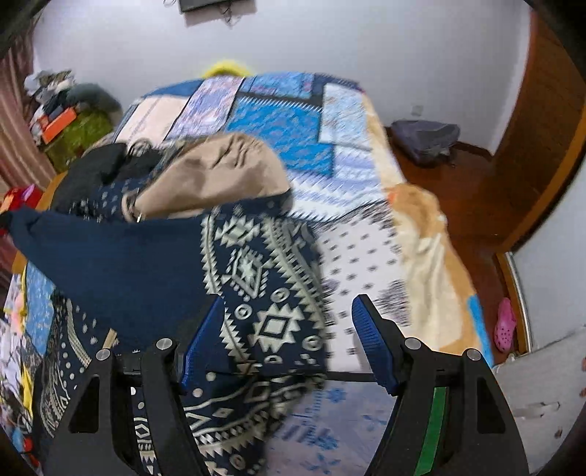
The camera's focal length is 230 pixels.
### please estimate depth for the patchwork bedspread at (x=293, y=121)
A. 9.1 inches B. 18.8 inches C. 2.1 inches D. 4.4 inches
B

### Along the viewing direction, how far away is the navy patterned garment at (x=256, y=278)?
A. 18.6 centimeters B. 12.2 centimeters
A

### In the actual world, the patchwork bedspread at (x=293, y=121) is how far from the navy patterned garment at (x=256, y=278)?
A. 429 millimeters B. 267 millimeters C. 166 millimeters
A

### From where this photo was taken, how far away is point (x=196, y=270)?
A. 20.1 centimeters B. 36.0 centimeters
A

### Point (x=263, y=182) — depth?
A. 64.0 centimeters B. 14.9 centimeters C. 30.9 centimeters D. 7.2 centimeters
C

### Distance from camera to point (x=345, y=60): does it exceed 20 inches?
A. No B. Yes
B

